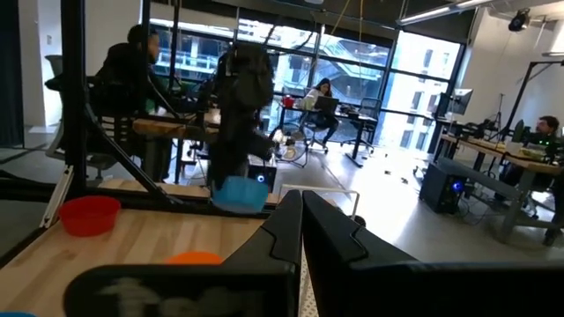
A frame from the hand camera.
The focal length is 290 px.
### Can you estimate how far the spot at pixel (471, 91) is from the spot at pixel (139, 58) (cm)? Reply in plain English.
The estimated distance from the spot at pixel (471, 91) to the spot at pixel (139, 58) is 414 centimeters.

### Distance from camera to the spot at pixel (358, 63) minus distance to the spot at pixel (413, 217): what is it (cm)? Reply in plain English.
The distance from the camera to the spot at pixel (358, 63) exceeds that to the spot at pixel (413, 217) by 164 centimeters.

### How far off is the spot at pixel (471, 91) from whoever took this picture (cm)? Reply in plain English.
The spot at pixel (471, 91) appears at a camera distance of 392 centimeters.

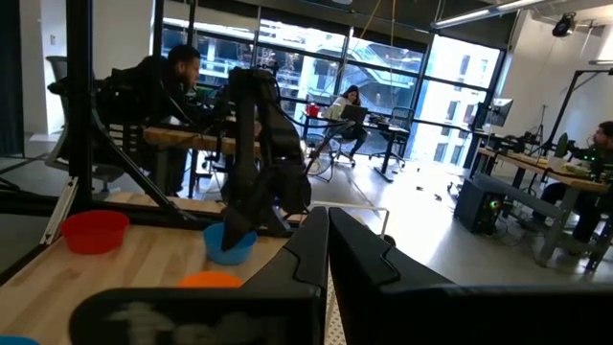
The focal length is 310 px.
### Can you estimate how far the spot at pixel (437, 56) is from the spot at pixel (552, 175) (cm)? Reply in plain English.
The estimated distance from the spot at pixel (437, 56) to the spot at pixel (552, 175) is 276 centimeters.

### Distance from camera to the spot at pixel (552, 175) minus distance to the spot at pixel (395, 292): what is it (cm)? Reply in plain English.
The distance from the camera to the spot at pixel (552, 175) exceeds that to the spot at pixel (395, 292) by 265 centimeters.

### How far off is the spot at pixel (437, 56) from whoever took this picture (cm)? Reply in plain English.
The spot at pixel (437, 56) appears at a camera distance of 479 centimeters.

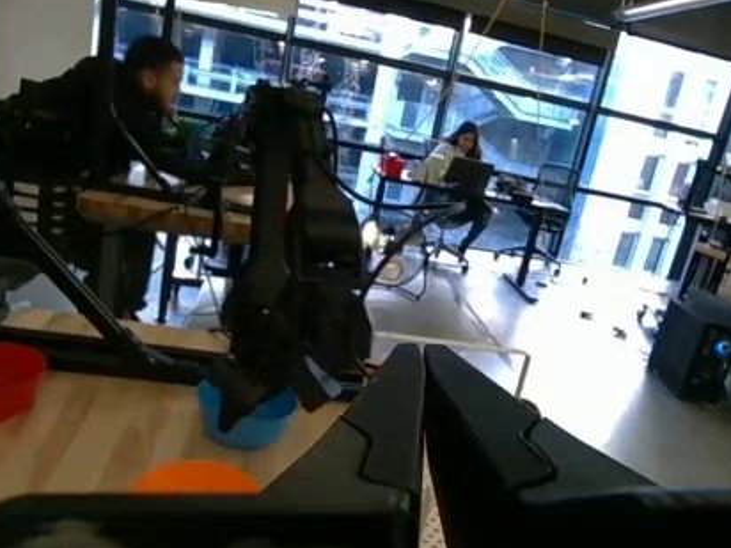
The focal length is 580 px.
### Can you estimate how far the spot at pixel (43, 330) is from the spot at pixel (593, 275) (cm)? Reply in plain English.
The estimated distance from the spot at pixel (43, 330) to the spot at pixel (593, 275) is 498 centimeters.

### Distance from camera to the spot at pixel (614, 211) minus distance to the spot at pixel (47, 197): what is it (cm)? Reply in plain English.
The distance from the camera to the spot at pixel (614, 211) exceeds that to the spot at pixel (47, 197) by 329 centimeters.

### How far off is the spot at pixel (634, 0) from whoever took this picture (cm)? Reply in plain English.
The spot at pixel (634, 0) appears at a camera distance of 453 centimeters.

